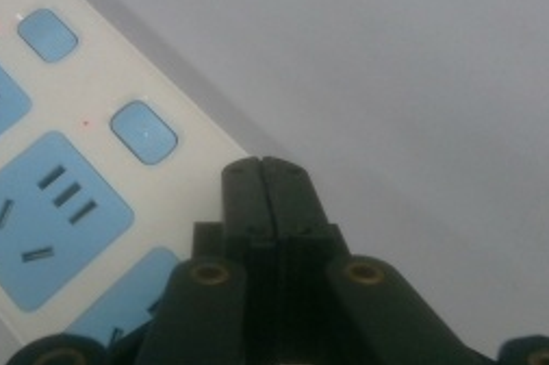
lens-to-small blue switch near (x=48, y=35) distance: 0.13 m
